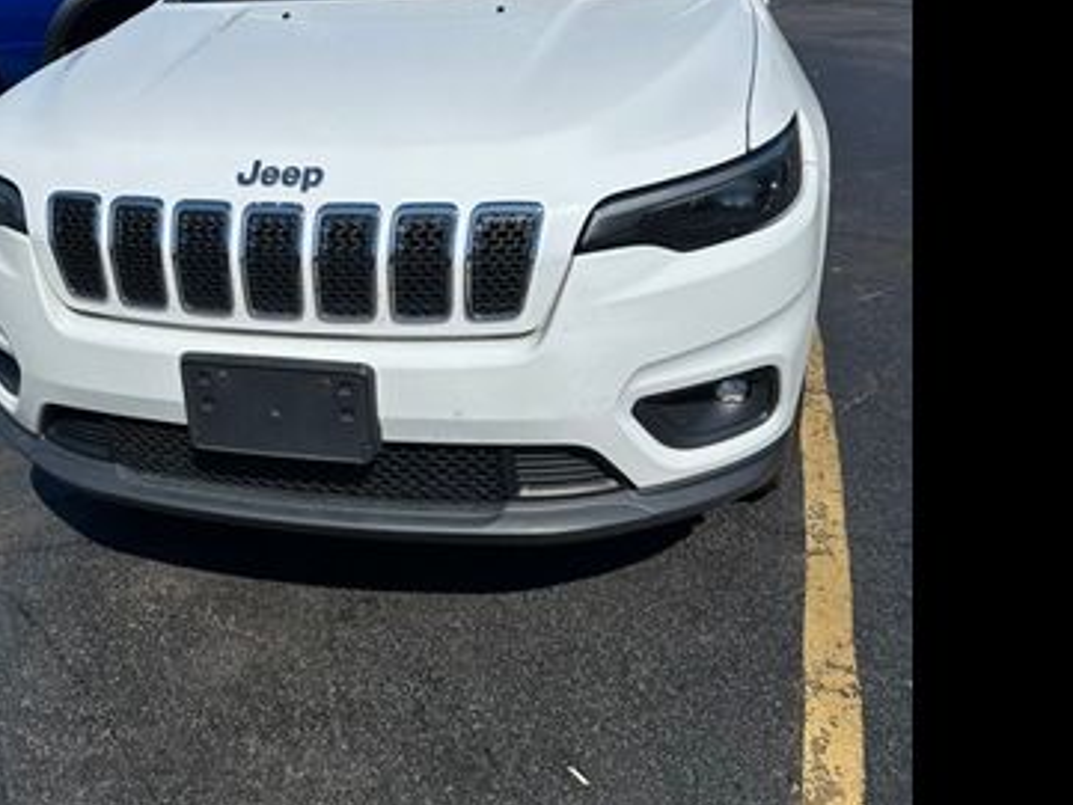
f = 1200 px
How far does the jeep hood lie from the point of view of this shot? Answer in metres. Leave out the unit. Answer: 2.65
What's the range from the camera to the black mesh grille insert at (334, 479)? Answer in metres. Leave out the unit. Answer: 2.54
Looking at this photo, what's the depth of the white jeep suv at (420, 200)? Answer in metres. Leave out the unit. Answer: 2.34
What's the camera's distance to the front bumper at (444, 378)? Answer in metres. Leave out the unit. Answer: 2.35
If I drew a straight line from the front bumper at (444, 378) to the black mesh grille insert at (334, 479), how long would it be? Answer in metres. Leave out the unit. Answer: 0.37
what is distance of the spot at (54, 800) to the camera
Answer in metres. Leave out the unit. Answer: 2.48
